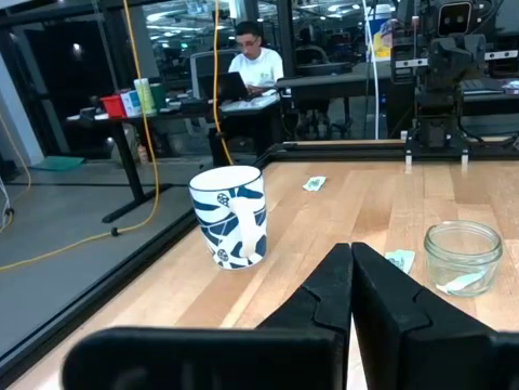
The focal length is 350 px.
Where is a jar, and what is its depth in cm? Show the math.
Position in the image: (463, 244)
Edges: (463, 221), (463, 296)
Size in the image = 296 - 221 = 75 px
Physical size ≈ 8.0 cm
Distance from the camera = focal length · physical size / size in the image = 350 · 8.0 / 75 = 37.3 cm
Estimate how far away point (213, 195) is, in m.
0.373
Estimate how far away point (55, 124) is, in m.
4.222
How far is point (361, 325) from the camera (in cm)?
8.9
